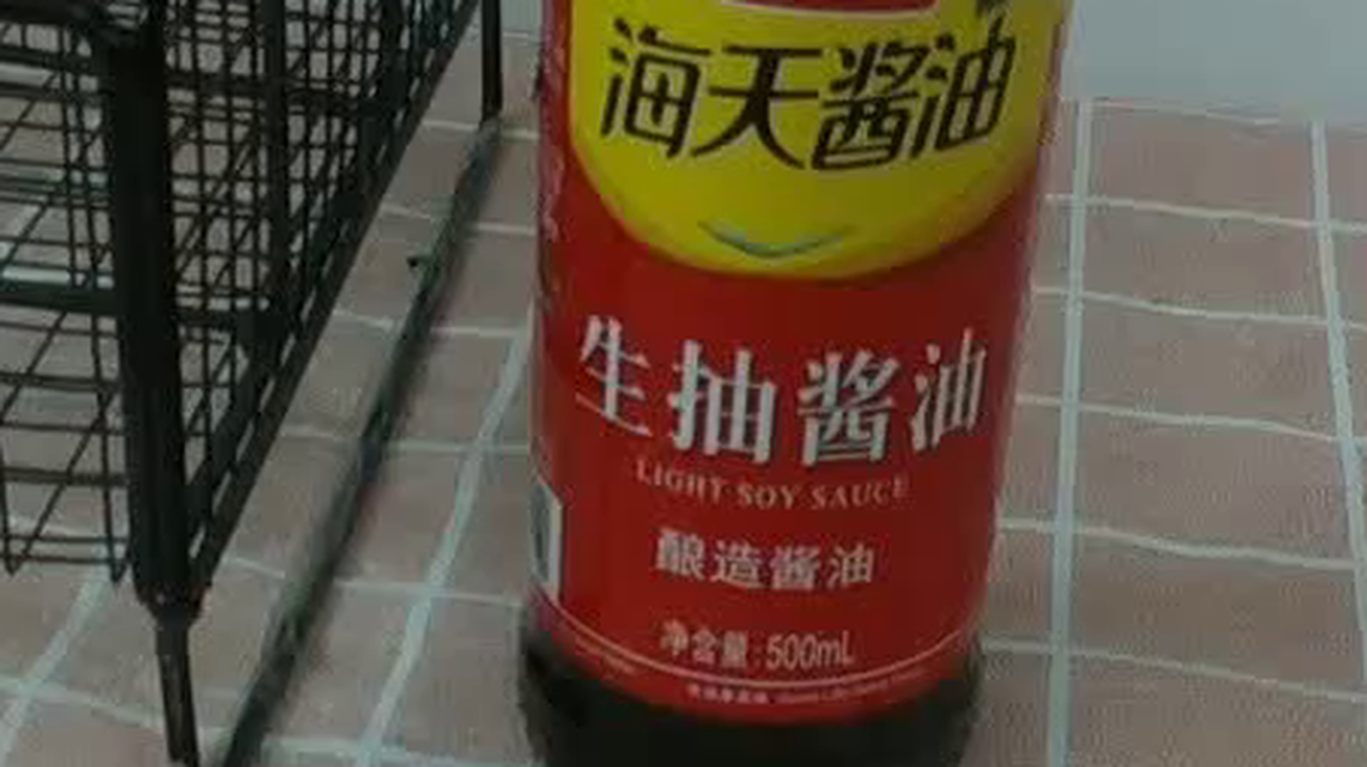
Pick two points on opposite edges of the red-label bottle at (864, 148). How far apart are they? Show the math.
Physical size ~ 6.0 cm
Opposite edges: (541, 139), (1041, 154)
Apparent size = sqrt((1041 - 541)**2 + (154 - 139)**2) = 500 px
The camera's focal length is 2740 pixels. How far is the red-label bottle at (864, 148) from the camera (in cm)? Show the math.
Distance from the camera = focal length * physical size / apparent size = 2740 * 6.0 / 500 = 32.9 cm
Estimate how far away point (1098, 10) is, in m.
0.588
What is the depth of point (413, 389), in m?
0.490
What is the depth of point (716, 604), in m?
0.359
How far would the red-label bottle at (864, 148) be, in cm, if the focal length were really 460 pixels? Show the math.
Distance from the camera = focal length * physical size / apparent size = 460 * 6.0 / 500 = 5.5 cm
